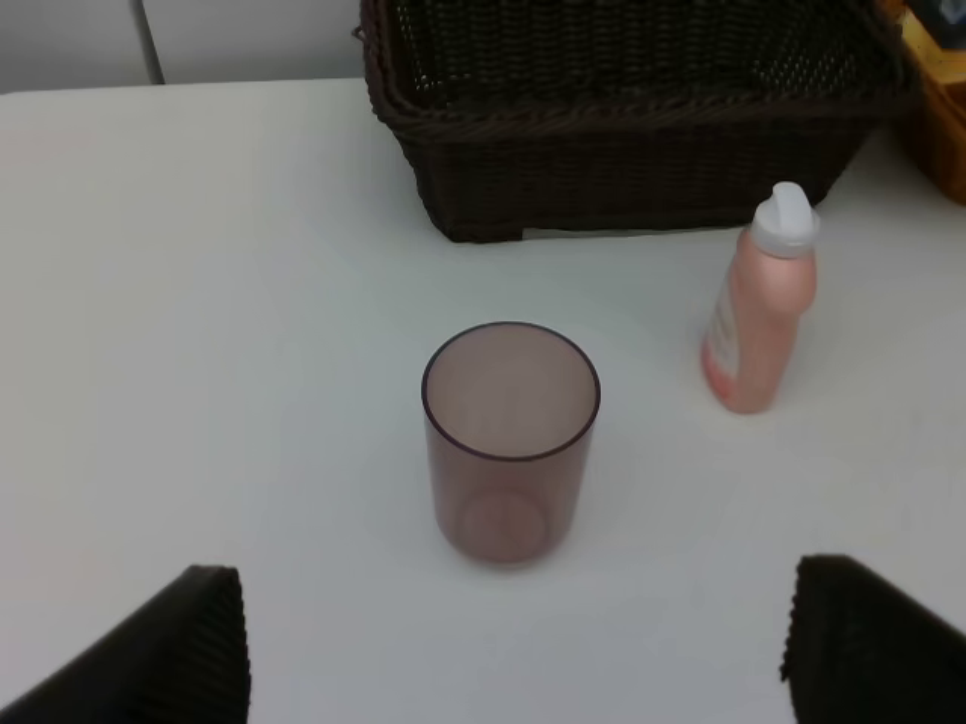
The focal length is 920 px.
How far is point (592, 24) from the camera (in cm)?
62.5
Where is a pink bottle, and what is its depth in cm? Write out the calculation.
Position in the image: (770, 285)
Endpoints: (725, 284), (804, 312)
Size in pixels = sqrt((804 - 725)**2 + (312 - 284)**2) = 84 px
Real size ~ 4.1 cm
Depth = focal length * real size / size in pixels = 920 * 4.1 / 84 = 44.9 cm
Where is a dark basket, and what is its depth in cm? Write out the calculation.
Position in the image: (612, 147)
Endpoints: (384, 120), (882, 120)
Size in pixels = 882 - 384 = 498 px
Real size ~ 26.2 cm
Depth = focal length * real size / size in pixels = 920 * 26.2 / 498 = 48.4 cm
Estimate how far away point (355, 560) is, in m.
0.413
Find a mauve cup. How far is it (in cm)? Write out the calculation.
Position in the image: (510, 391)
Endpoints: (510, 323), (510, 563)
Size in pixels = 563 - 323 = 240 px
Real size ~ 10.5 cm
Depth = focal length * real size / size in pixels = 920 * 10.5 / 240 = 40.2 cm
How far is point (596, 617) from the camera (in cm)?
39.8
